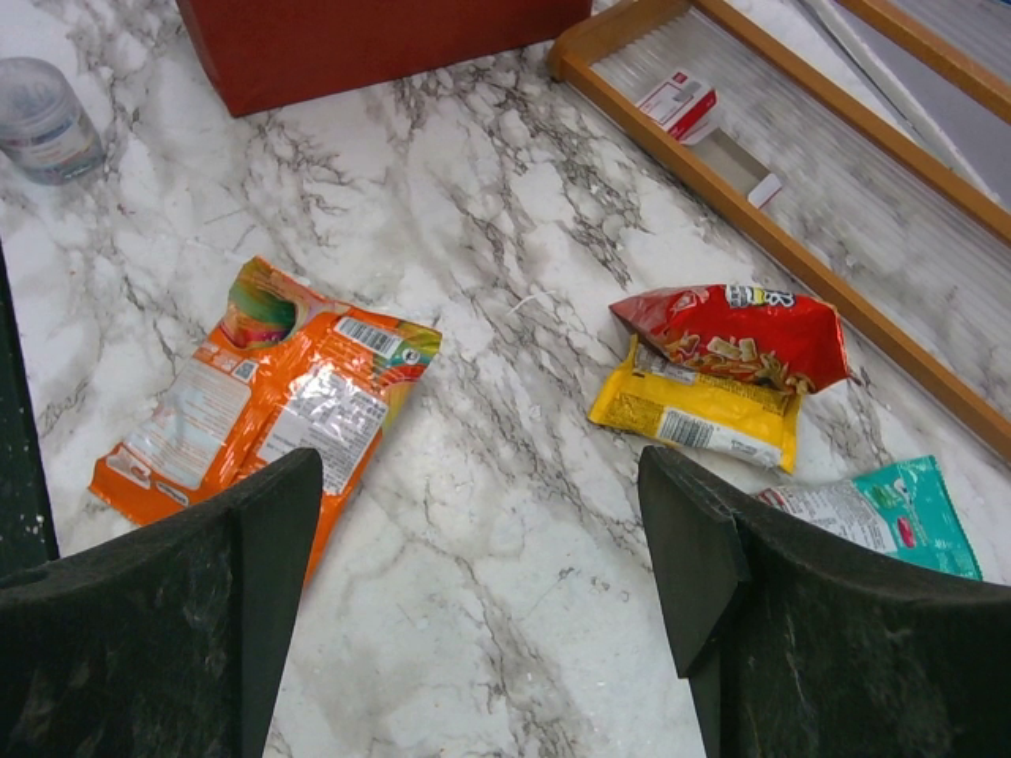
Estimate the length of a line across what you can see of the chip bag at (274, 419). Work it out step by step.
Actual span ≈ 11.7 cm
Edge pixels: (184, 369), (363, 470)
Span in pixels = √((363 − 184)² + (470 − 369)²) = 206 px
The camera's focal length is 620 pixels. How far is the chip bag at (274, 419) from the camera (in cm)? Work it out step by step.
Depth = focal length × actual span ÷ span in pixels = 620 × 11.7 ÷ 206 = 35.2 cm
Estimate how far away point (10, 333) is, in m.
0.378
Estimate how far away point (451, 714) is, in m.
0.319
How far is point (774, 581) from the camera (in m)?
0.078
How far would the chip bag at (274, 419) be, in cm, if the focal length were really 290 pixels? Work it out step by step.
Depth = focal length × actual span ÷ span in pixels = 290 × 11.7 ÷ 206 = 16.5 cm
